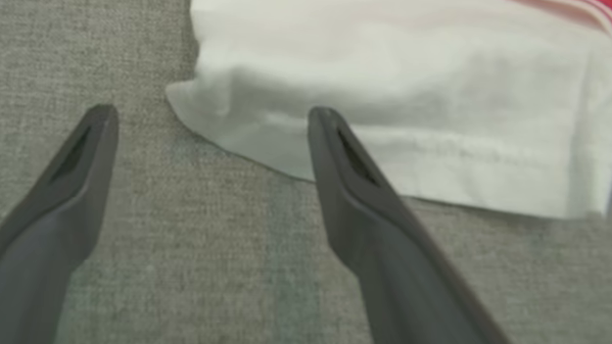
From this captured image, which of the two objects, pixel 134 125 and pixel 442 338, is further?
pixel 134 125

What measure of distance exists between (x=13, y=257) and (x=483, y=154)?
0.113 meters

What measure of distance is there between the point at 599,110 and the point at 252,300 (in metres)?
0.102

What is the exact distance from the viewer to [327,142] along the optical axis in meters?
0.095

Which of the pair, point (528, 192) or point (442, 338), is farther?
point (528, 192)

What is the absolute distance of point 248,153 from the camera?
0.387 feet

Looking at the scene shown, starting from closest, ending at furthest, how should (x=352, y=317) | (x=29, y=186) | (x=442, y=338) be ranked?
(x=442, y=338), (x=29, y=186), (x=352, y=317)

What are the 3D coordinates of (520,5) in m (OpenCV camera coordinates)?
(0.062, -0.049, 0.151)

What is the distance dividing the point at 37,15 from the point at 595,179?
0.478 feet

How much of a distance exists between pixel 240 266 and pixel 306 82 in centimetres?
4.3

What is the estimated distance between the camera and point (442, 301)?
0.073 meters

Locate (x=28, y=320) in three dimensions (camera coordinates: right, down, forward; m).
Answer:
(-0.038, 0.021, 0.063)

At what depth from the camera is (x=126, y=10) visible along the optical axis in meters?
0.120

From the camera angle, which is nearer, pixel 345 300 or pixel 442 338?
pixel 442 338

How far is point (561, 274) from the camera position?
0.468 feet

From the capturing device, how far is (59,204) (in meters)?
0.072

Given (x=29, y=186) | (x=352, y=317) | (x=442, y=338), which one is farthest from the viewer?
(x=352, y=317)

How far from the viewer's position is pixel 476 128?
135mm

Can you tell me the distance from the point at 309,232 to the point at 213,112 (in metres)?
0.037

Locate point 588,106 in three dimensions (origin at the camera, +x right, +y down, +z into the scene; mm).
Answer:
(72, -18, 140)

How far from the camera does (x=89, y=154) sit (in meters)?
0.082

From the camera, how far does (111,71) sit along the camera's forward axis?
113 mm

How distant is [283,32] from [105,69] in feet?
0.150
